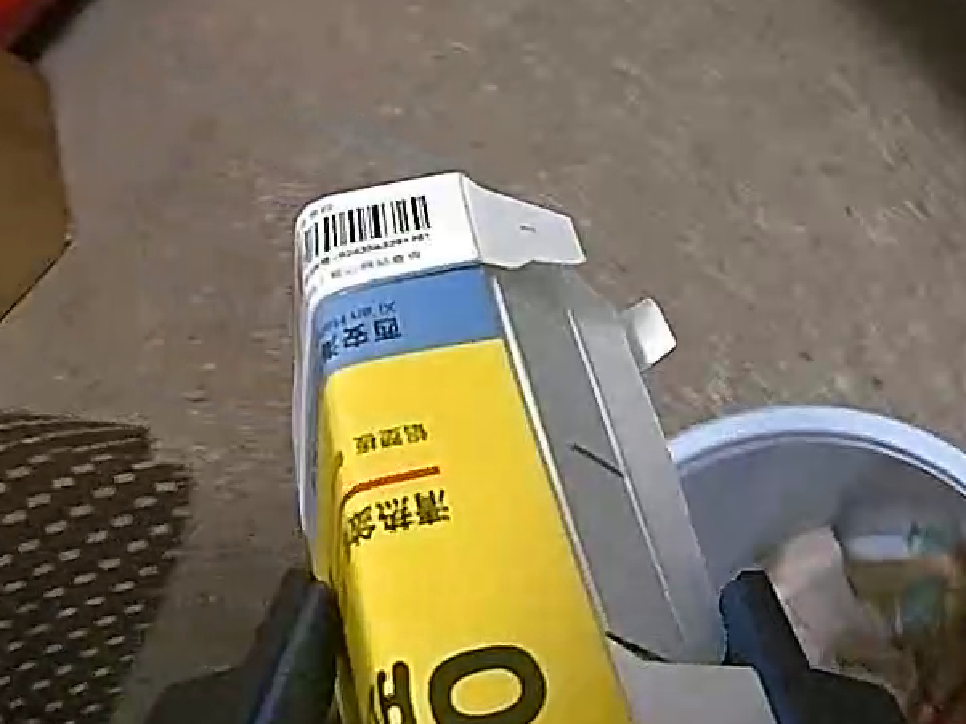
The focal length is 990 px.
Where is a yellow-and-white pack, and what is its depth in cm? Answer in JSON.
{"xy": [544, 718], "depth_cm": 8.7}
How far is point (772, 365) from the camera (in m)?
0.68
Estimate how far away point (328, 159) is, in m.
0.93
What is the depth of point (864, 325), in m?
0.65
